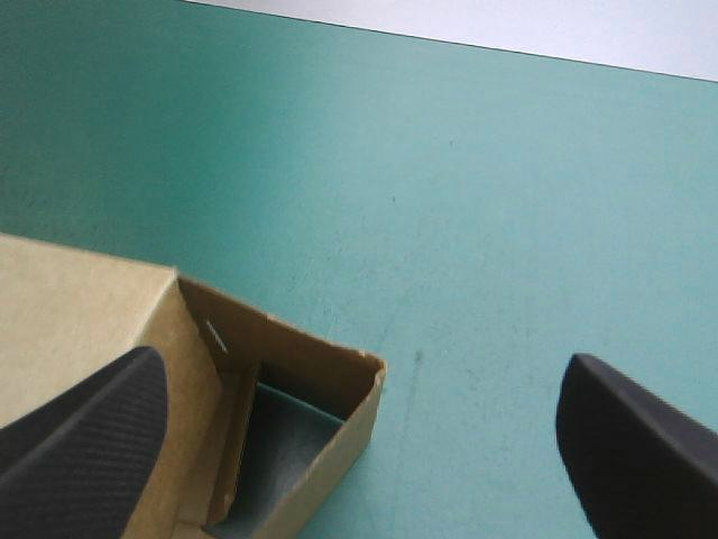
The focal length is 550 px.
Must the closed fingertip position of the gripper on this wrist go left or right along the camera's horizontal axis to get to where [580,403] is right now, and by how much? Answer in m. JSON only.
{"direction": "right", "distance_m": 0.043}

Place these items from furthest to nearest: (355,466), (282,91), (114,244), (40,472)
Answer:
1. (282,91)
2. (114,244)
3. (355,466)
4. (40,472)

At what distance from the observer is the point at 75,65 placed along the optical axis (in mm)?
566

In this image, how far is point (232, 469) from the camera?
0.35 metres

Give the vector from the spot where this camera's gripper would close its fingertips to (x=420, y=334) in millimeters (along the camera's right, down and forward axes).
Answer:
(48, 40, 316)

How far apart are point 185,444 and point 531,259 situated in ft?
1.01

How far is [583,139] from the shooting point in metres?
0.55

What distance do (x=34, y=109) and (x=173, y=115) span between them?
130 millimetres

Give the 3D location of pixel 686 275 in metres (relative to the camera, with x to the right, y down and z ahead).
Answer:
(0.280, 0.028, 0.478)

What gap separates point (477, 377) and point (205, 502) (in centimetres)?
21.0

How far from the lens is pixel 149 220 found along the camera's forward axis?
1.570 feet

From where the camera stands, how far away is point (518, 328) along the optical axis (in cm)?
44.6

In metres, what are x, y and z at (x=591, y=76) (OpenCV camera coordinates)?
(0.250, -0.178, 0.597)

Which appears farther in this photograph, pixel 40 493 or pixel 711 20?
pixel 711 20

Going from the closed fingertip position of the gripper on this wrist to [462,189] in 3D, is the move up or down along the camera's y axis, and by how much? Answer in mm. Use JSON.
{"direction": "up", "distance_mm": 82}

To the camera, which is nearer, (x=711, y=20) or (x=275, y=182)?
(x=275, y=182)

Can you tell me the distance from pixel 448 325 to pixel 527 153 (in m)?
0.20

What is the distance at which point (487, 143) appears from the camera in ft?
1.78

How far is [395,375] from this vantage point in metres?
0.42

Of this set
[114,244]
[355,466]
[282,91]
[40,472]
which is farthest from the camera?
[282,91]

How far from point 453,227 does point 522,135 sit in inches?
5.30

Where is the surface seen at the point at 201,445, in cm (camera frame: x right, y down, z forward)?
(-10.4, 13.4, 37.2)

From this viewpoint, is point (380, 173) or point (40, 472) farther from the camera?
point (380, 173)

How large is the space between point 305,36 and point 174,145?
19.6cm

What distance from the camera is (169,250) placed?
0.47 m

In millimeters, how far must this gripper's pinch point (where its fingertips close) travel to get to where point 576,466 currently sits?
46

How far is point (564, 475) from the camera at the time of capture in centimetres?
39.2
